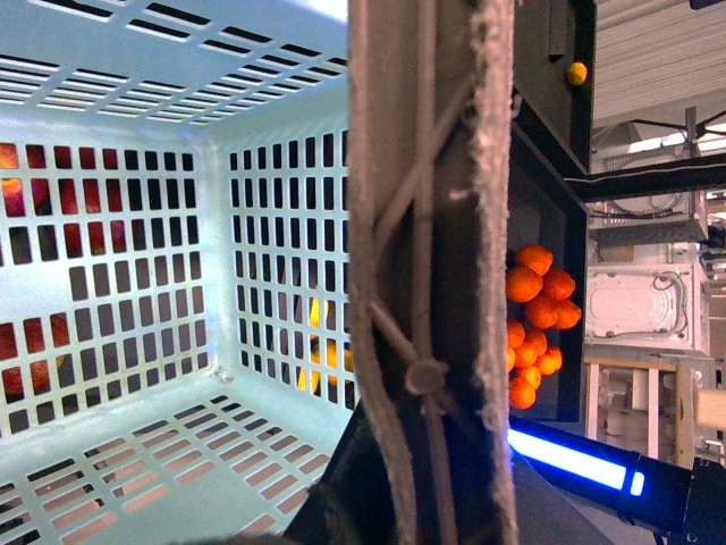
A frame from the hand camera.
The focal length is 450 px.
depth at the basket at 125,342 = 31.0 cm.
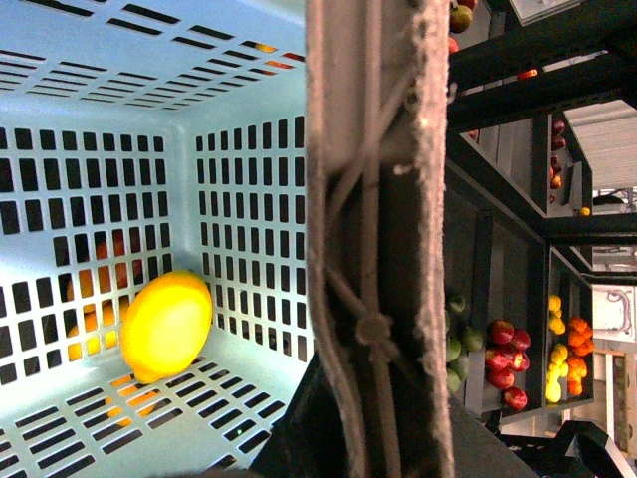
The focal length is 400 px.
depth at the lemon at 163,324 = 29.4 cm.
